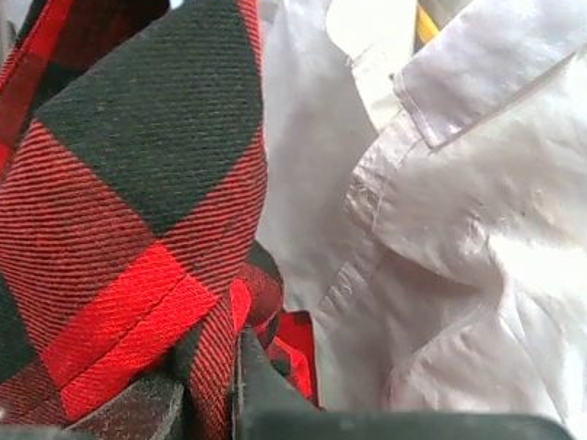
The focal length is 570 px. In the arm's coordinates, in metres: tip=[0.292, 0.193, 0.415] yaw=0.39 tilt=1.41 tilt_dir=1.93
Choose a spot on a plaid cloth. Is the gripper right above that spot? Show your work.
Plaid cloth: pixel (130, 160)
Spot straight below the gripper: (215, 331)
Gap right in the picture ≈ -0.023 m
Gap up in the picture ≈ 0.001 m
Picture right, in the arm's axes = (cos(yaw), sin(yaw)) = (cos(0.39), sin(0.39)) = (0.925, 0.380)
Picture up, in the arm's axes = (-sin(yaw), cos(yaw)) = (-0.380, 0.925)
Move = gap right × picture right + gap up × picture up = -0.023 × (0.925, 0.380) + 0.001 × (-0.380, 0.925) = (-0.022, -0.008) m
New position = tip + move = (0.292, 0.193) + (-0.022, -0.008) = (0.270, 0.185) m
Distance to move = √((-0.022)² + (-0.008)²) = 0.023 m
Lined up (within 0.02 m)? 0.023 ≥ 0.02, so no
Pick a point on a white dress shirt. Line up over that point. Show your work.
White dress shirt: pixel (507, 204)
Spot straight below the gripper: (215, 331)
Gap right in the picture ≈ 0.149 m
Gap up in the picture ≈ 0.102 m
Picture right, in the arm's axes = (cos(yaw), sin(yaw)) = (cos(0.39), sin(0.39)) = (0.925, 0.380)
Picture up, in the arm's axes = (-sin(yaw), cos(yaw)) = (-0.380, 0.925)
Move = gap right × picture right + gap up × picture up = 0.149 × (0.925, 0.380) + 0.102 × (-0.380, 0.925) = (0.099, 0.151) m
New position = tip + move = (0.292, 0.193) + (0.099, 0.151) = (0.391, 0.344) m
Distance to move = √(0.099² + 0.151²) = 0.181 m
Lined up to begin with (within 0.02 m)? 0.181 ≥ 0.02, so no
